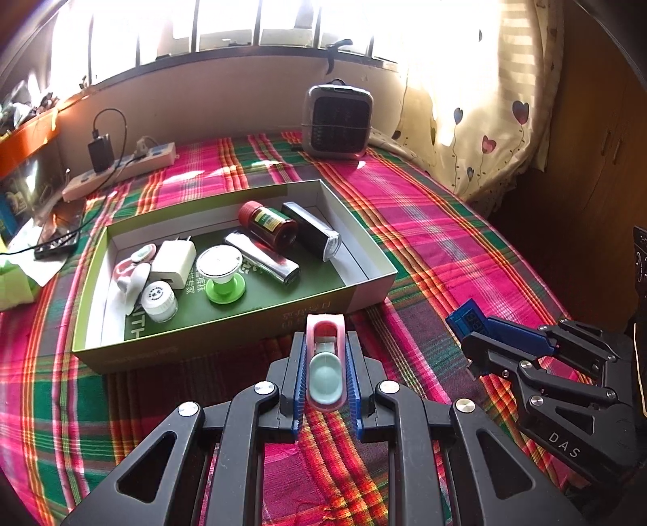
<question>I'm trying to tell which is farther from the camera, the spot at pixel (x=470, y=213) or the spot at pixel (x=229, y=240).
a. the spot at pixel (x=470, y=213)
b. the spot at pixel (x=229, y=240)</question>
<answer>a</answer>
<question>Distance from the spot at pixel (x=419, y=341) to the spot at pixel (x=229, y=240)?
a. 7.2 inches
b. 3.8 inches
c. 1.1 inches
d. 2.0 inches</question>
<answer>a</answer>
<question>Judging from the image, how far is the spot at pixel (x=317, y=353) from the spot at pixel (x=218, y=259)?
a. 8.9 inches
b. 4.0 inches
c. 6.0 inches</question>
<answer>b</answer>
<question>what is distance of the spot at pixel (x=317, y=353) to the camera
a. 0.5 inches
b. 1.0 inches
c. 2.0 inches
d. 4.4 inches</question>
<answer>d</answer>
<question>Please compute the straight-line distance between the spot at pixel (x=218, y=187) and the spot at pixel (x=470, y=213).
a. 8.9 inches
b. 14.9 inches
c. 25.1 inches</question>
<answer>b</answer>
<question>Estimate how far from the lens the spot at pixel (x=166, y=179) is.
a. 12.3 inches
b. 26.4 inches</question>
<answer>a</answer>
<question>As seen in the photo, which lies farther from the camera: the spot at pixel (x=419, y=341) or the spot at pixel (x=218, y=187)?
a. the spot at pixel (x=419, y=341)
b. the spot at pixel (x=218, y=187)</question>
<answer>b</answer>
